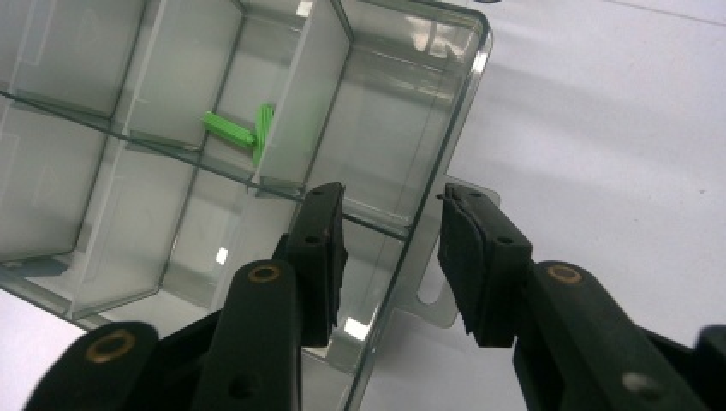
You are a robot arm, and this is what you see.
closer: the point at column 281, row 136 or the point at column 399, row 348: point at column 281, row 136
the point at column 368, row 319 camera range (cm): 14.5
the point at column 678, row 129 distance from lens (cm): 12.6
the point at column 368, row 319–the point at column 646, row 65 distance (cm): 13.5
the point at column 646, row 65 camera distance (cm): 12.8
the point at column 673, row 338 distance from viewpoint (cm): 12.6
